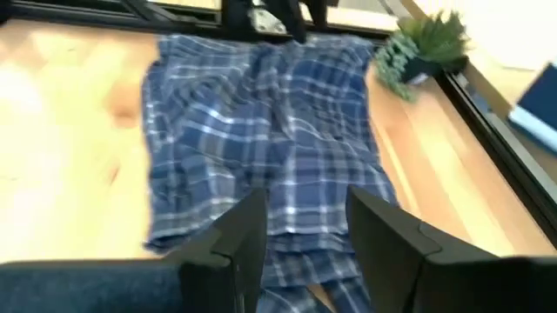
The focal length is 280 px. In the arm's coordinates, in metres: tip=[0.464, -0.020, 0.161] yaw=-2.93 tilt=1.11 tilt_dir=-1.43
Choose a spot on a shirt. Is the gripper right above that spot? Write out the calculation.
Shirt: pixel (260, 148)
Spot straight below the gripper: (265, 303)
Offset right in the image ≈ -0.012 m
Offset up in the image ≈ 0.134 m
Image right, in the arm's axes = (cos(yaw), sin(yaw)) = (cos(-2.93), sin(-2.93)) = (-0.978, -0.210)
Image up, in the arm's axes = (-sin(yaw), cos(yaw)) = (0.210, -0.978)
Move = offset right · image right + offset up · image up = -0.012 · (-0.978, -0.210) + 0.134 · (0.210, -0.978) = (0.040, -0.129) m
Goal = tip + move = (0.464, -0.020) + (0.040, -0.129) = (0.504, -0.149) m
Distance to move = √(0.040² + (-0.129)²) = 0.135 m
Lined up (within 0.02 m)? 0.135 ≥ 0.02, so no
